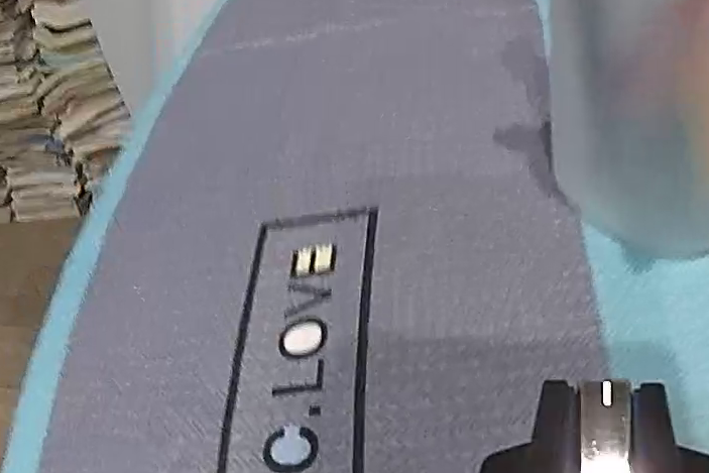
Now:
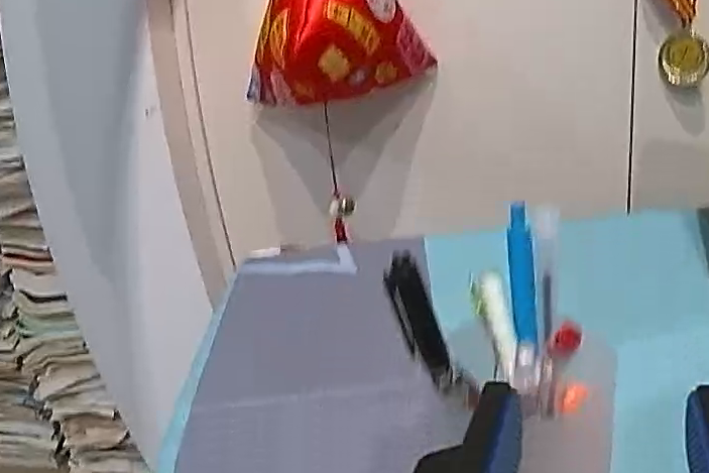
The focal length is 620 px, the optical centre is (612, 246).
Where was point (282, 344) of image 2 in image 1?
out of view
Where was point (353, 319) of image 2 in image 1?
out of view
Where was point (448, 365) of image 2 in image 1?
out of view
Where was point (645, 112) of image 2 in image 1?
out of view
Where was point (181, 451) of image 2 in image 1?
[168, 106]
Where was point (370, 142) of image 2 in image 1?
out of view
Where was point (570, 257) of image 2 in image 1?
out of view
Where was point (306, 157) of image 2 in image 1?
out of view
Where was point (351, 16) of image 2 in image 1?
out of view
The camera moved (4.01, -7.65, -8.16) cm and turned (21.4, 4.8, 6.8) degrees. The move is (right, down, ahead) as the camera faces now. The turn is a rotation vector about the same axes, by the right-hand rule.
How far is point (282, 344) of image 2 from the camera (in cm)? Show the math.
Match in image 1: out of view, so can't triangulate
Estimated depth ≈ 37.6 cm
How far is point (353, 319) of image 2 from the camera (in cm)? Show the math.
Match in image 1: out of view, so can't triangulate
Estimated depth ≈ 40.8 cm
